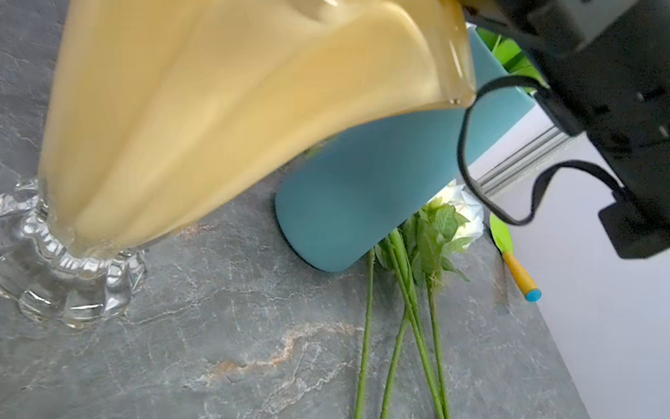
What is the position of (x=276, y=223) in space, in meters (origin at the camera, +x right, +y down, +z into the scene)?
(-0.055, 0.012, 0.403)

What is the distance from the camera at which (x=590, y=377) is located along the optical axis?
0.748 metres

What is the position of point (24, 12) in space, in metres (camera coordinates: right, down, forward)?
(-0.239, -0.142, 0.311)

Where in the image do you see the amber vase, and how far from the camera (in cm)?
(236, 55), 11.1 cm

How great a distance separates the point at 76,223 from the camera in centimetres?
19.1

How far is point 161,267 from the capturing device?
28.9 centimetres

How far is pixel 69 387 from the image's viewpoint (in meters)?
0.213

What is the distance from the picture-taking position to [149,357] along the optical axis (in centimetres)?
25.2

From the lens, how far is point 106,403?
222 millimetres

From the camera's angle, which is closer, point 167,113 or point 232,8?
point 232,8

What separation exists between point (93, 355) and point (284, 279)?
0.169 meters

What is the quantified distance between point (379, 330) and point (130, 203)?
31.2cm

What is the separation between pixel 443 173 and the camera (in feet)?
1.130

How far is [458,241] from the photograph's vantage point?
0.521m

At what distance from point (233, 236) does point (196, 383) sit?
0.120 meters

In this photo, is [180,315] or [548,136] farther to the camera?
[548,136]

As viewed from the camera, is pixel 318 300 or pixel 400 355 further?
pixel 400 355

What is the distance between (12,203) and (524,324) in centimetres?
70.5
